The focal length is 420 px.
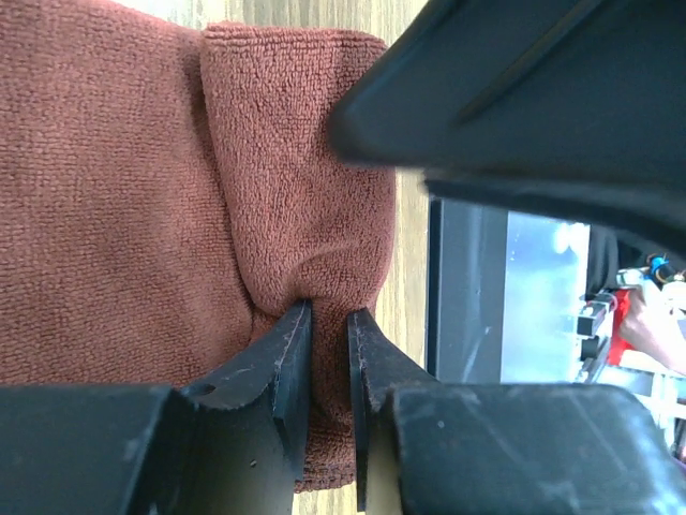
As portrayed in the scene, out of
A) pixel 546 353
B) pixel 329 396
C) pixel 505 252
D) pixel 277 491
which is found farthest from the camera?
pixel 546 353

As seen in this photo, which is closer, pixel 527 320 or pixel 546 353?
pixel 527 320

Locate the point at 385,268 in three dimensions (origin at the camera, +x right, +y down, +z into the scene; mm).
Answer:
(13, 2, 139)

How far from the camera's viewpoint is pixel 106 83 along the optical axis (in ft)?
0.348

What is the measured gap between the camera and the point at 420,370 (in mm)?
86

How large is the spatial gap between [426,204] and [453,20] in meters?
0.176

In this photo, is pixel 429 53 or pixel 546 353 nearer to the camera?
pixel 429 53

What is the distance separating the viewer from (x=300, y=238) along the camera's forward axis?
130mm

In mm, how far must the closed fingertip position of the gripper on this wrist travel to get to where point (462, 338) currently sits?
201

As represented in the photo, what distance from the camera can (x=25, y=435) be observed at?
3.1 cm

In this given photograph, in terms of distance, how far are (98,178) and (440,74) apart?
0.087 metres

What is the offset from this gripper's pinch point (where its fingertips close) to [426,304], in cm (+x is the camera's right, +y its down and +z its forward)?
(5.8, 1.0, 12.3)

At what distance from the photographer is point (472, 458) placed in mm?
30

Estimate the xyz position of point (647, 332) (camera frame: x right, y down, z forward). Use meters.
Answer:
(0.632, 0.143, 0.868)

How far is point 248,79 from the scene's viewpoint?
0.378 ft

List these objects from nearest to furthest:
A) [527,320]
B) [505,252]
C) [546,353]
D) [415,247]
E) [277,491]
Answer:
[277,491] → [415,247] → [505,252] → [527,320] → [546,353]

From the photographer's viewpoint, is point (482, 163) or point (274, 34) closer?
point (482, 163)

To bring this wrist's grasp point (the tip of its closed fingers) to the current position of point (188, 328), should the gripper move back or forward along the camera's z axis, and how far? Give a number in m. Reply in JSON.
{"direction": "back", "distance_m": 0.022}

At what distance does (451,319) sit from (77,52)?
264 millimetres

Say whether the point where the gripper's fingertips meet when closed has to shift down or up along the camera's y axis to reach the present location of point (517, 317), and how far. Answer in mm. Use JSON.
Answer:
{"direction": "down", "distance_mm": 38}

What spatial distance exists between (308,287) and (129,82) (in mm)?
75

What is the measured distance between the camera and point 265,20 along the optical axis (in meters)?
0.152

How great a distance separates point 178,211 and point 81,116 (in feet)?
0.110

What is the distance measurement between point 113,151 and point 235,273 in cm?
5.1

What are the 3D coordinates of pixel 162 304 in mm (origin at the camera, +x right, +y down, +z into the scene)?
(-53, 12, 121)

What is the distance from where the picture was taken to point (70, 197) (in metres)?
0.100

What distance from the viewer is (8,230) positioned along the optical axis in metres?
0.091
